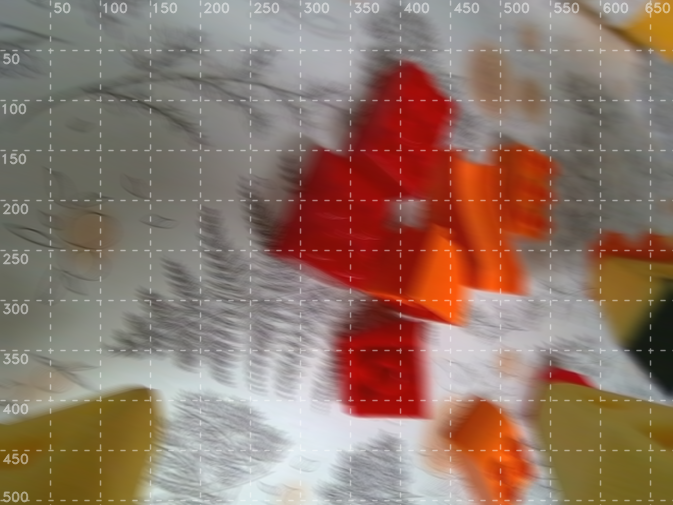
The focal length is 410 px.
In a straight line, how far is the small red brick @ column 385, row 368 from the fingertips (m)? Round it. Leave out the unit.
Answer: 0.08
